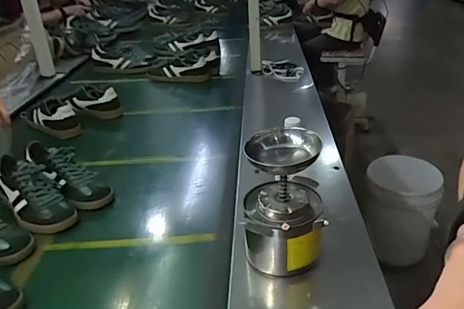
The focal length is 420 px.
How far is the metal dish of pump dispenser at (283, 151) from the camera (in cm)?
68.1
